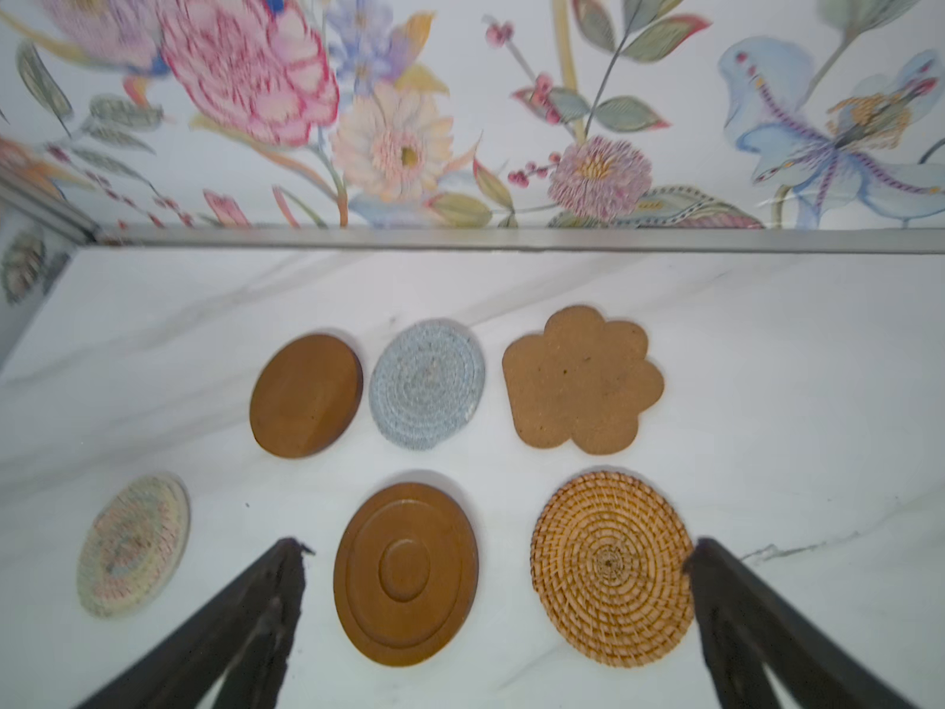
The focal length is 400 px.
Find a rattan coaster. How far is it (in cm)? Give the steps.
Location: (610, 545)
Edges: (531, 570), (681, 568)
Apparent size = √((681 - 531)² + (570 - 568)²) = 150 px
Actual size ≈ 9.7 cm
Distance = focal length · actual size / apparent size = 400 · 9.7 / 150 = 25.9 cm
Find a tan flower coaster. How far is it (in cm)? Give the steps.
Location: (583, 382)
Edges: (568, 307), (600, 454)
Apparent size = √((600 - 568)² + (454 - 307)²) = 150 px
Actual size ≈ 11.6 cm
Distance = focal length · actual size / apparent size = 400 · 11.6 / 150 = 30.9 cm
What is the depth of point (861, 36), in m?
0.241
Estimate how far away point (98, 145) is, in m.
0.436
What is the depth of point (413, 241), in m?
0.438
